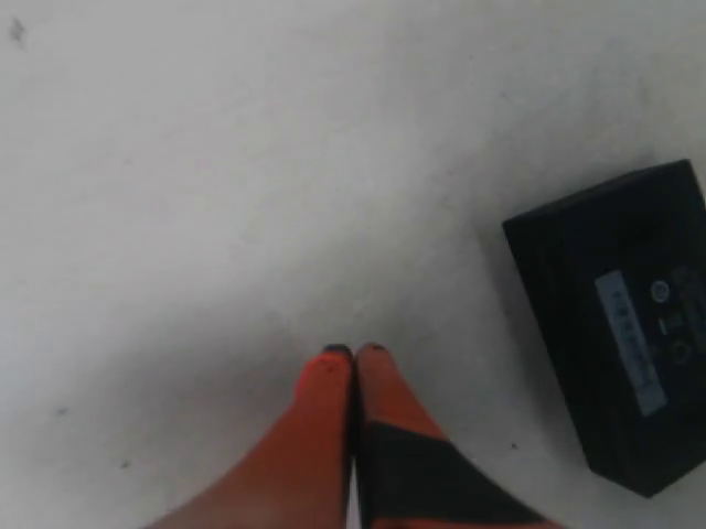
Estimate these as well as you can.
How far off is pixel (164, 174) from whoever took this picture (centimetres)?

It's 14.8 cm away.

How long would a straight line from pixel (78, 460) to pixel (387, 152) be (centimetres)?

The distance is about 11.7 cm.

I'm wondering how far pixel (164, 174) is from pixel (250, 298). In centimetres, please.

4.1 cm

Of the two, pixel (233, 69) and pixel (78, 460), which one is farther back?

The more distant is pixel (233, 69).

